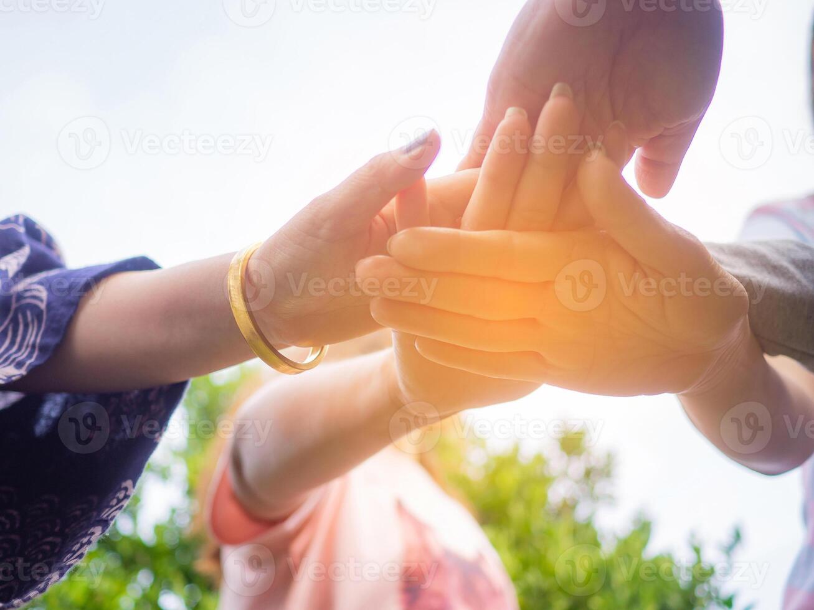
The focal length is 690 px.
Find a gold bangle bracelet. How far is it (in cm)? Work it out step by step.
Pixel: (252, 325)
Endpoints: (230, 266), (293, 373)
Apparent size = √((293 - 230)² + (373 - 266)²) = 124 px
Actual size ≈ 5.7 cm
Distance = focal length × actual size / apparent size = 690 × 5.7 / 124 = 31.7 cm
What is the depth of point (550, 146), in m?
0.276
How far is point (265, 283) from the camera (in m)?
0.309
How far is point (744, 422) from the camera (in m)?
0.367
